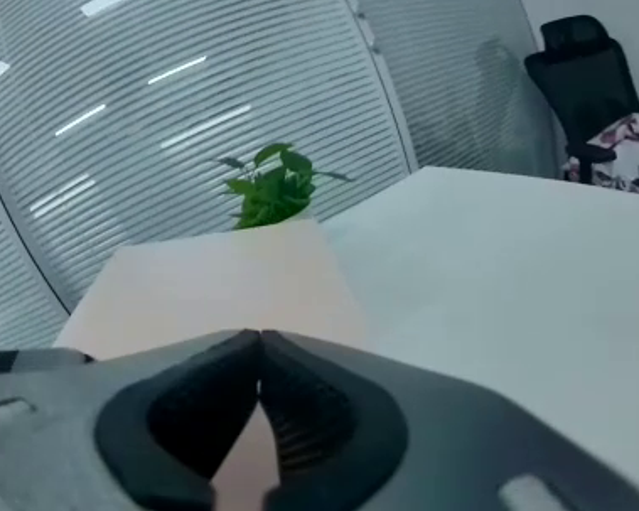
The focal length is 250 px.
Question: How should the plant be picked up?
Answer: Grip it by its pot rather than its leaves, so the stems aren't damaged.

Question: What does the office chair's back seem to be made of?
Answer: It seems to be made of dark mesh fabric.

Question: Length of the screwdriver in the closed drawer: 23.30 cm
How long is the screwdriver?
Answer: 23.30 cm

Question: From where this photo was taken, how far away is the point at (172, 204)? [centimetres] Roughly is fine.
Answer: 55cm.

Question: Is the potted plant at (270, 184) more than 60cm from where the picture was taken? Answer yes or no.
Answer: No.

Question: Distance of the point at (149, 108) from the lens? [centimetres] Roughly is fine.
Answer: 44cm.

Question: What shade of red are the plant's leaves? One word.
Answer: Green

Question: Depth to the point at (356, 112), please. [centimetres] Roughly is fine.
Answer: 64cm.

